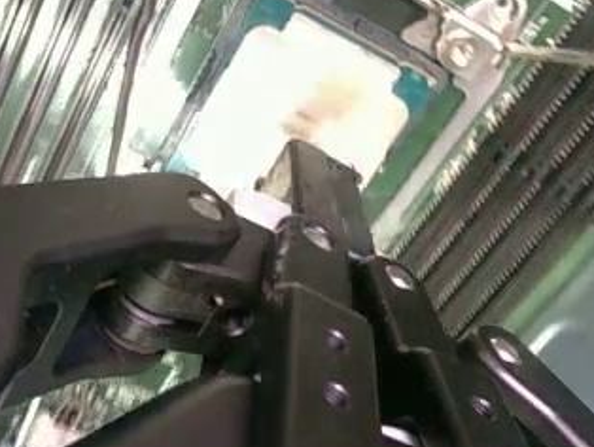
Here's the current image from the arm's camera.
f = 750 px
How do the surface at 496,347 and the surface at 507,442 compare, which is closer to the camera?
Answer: the surface at 507,442
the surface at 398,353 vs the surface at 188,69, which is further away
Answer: the surface at 188,69
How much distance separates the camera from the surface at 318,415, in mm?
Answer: 77 mm
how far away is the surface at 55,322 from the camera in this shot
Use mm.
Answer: 95 mm
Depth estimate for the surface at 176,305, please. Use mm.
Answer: 107 mm
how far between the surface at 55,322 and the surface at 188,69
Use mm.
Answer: 95 mm
